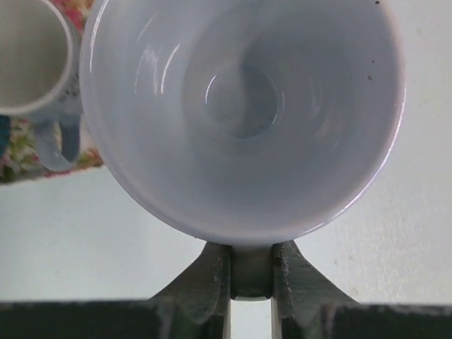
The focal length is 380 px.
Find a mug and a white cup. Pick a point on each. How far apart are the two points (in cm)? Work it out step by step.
Mug: at (6, 40), depth ≈ 21.4 cm
White cup: at (243, 64), depth ≈ 13.3 cm
Offset in the image plane ≈ 14.4 cm
Depth offset = 21.4 - 13.3 = 8.1 cm
Distance = √(offset in the image plane² + depth offset²) = √(14.4² + 8.1²) = 16.5 cm
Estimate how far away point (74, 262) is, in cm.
29.2
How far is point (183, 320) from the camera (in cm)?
3.7
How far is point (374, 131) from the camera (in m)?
0.10
